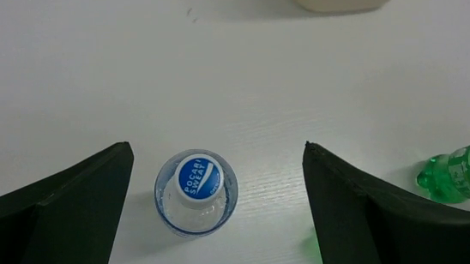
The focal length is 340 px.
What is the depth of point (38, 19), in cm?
43.0
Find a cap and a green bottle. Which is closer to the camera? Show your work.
Cap: pixel (198, 175), depth ≈ 18.5 cm
Green bottle: pixel (467, 173), depth ≈ 35.5 cm
Compare the depths: 18.5 < 35.5
Closer: cap
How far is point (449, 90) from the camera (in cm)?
48.8
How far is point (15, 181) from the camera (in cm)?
36.3
